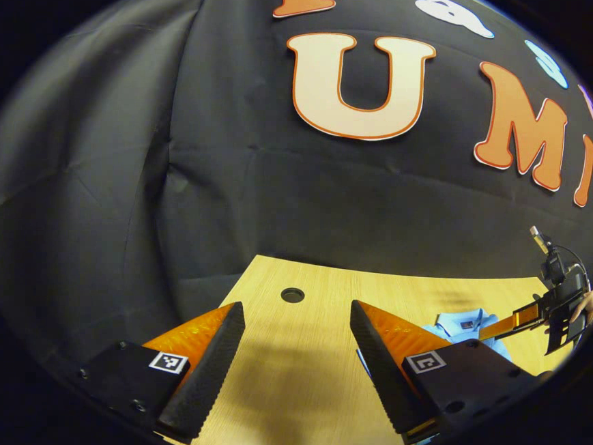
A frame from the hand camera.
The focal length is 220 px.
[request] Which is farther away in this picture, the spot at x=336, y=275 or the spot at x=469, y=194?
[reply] spot at x=336, y=275
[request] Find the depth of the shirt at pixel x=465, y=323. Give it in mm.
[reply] 357
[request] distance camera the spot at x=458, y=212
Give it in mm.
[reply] 423
